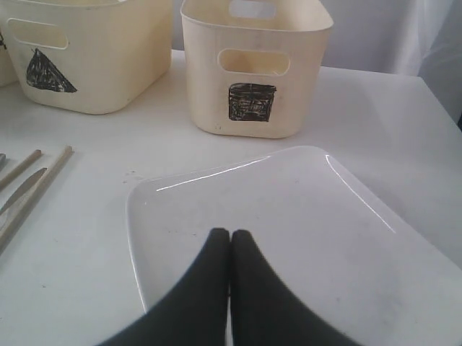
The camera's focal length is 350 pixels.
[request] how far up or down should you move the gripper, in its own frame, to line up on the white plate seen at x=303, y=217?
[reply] Go 10.6 cm down.
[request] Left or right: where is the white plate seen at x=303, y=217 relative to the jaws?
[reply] From what I can see, right.
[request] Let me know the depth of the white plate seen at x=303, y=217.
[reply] Roughly 35.5 cm from the viewpoint.
